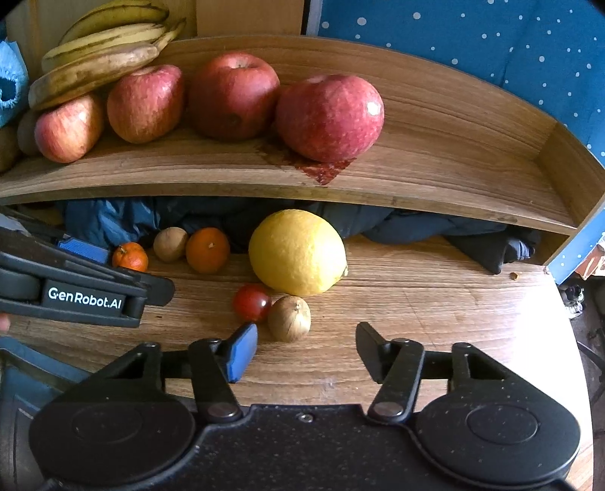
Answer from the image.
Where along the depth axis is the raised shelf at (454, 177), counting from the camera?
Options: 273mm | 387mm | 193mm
193mm
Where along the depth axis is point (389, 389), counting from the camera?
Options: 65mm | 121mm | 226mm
65mm
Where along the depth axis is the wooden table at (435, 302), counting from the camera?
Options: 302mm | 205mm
205mm
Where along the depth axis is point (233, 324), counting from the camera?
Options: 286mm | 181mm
181mm
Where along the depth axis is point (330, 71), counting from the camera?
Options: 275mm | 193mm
193mm
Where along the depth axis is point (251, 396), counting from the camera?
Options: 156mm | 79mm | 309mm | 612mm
156mm
